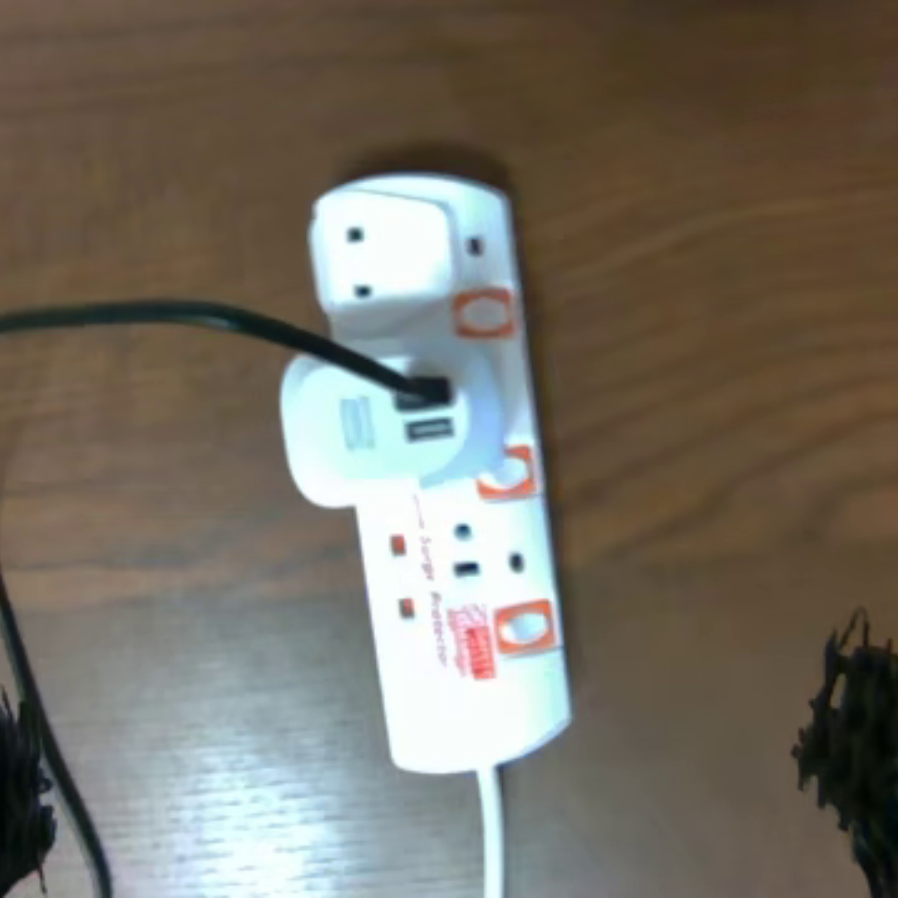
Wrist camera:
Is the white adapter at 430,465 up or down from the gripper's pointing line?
Go down.

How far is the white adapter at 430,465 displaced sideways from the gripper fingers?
Maybe 9 millimeters to the right.

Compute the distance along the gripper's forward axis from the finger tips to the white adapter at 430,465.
Roughly 150 millimeters ahead of the tips.

